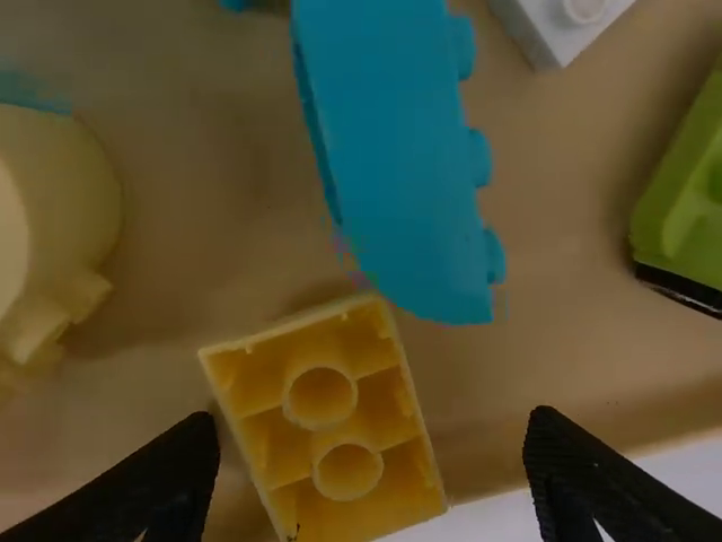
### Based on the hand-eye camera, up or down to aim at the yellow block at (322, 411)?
up

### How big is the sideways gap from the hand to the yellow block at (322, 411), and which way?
left 0.9 cm

